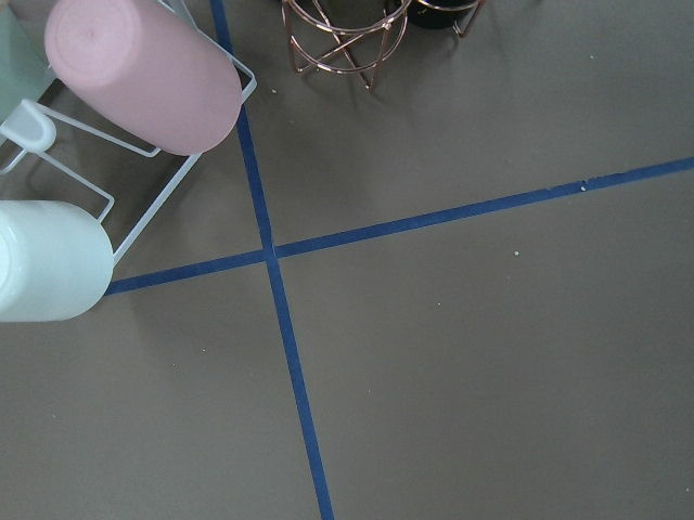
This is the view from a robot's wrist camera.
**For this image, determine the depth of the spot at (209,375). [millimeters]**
399 mm

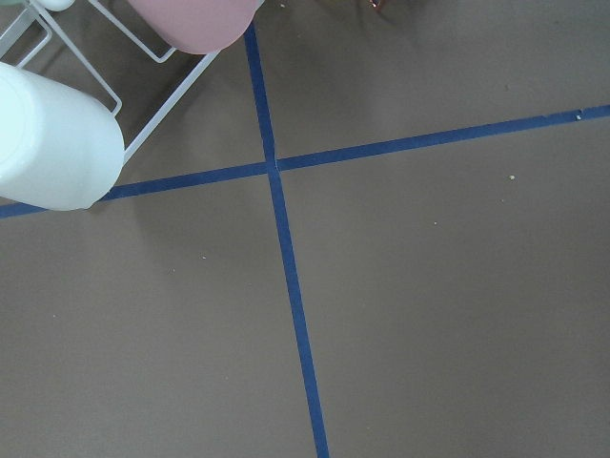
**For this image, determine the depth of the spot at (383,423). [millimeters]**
366 mm

